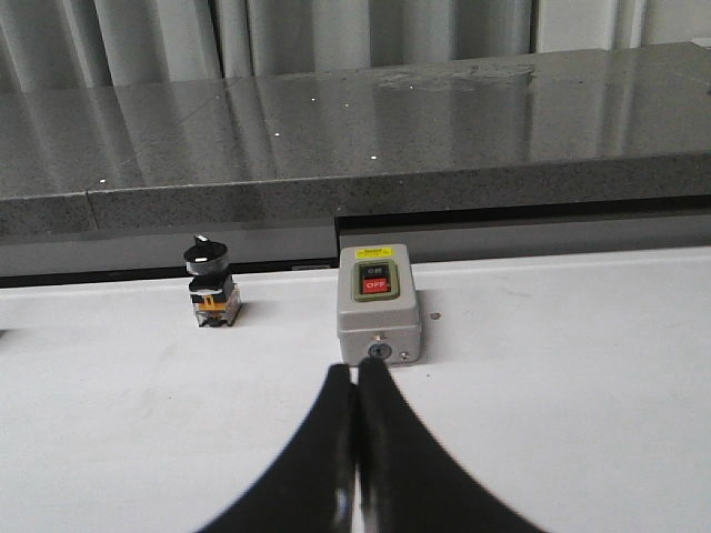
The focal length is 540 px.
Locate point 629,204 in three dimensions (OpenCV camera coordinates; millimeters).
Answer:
(236, -44, 481)

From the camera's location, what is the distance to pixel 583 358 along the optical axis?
1.222ft

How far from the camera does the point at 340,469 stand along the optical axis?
75mm

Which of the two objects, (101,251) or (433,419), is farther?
(101,251)

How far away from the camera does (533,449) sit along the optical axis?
0.31m

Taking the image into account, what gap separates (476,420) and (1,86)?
40.08 inches

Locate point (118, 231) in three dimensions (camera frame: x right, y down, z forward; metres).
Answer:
(-0.223, -0.022, 0.504)

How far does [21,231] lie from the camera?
0.50 metres

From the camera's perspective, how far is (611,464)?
0.964 ft

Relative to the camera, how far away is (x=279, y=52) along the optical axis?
91.5 centimetres

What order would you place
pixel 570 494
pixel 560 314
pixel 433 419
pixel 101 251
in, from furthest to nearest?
pixel 101 251 → pixel 560 314 → pixel 433 419 → pixel 570 494

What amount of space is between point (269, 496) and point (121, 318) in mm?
452

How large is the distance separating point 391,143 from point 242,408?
29.8cm

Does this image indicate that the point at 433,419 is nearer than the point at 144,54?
Yes

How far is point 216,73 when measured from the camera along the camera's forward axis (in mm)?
935

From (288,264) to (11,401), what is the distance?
24.0 centimetres

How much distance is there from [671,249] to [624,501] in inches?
11.54

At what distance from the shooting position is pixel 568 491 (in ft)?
0.93

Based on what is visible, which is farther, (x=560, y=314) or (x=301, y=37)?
(x=301, y=37)

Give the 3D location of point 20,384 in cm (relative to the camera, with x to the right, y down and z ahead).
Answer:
(-25.0, 9.6, 40.4)

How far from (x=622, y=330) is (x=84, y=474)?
0.37 meters

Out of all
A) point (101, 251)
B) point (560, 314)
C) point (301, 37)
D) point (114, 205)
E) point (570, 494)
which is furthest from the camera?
point (301, 37)

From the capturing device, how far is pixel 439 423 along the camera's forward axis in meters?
0.33
